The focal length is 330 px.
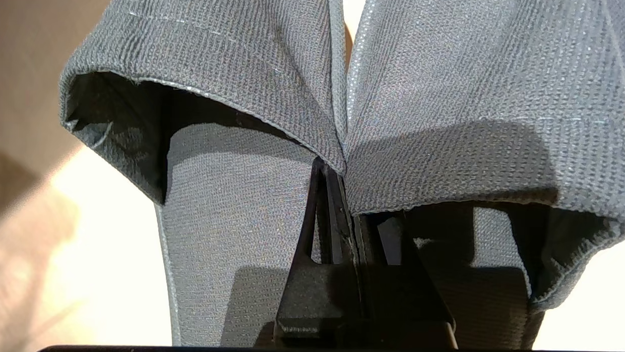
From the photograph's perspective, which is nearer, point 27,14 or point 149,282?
point 149,282

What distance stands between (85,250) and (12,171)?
0.116m

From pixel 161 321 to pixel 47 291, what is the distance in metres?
0.125

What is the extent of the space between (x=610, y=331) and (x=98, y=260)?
357mm

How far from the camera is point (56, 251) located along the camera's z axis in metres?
0.290

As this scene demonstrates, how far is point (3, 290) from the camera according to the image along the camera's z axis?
0.308 m

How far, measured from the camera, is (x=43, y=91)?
0.298m

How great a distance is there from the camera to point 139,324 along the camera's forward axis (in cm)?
26.2

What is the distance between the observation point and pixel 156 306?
0.257m

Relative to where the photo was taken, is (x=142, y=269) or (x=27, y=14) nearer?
(x=142, y=269)

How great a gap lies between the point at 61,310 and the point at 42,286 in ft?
0.099

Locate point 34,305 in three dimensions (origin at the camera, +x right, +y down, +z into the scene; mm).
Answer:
(-253, 118, 297)

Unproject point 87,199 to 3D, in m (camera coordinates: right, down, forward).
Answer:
(-0.193, 0.021, 0.280)

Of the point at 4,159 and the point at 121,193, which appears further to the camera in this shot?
the point at 4,159

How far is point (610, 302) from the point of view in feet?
0.556

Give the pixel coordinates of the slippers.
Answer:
(245, 93)

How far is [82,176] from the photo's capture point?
282 millimetres

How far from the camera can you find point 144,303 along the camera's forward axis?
0.260m
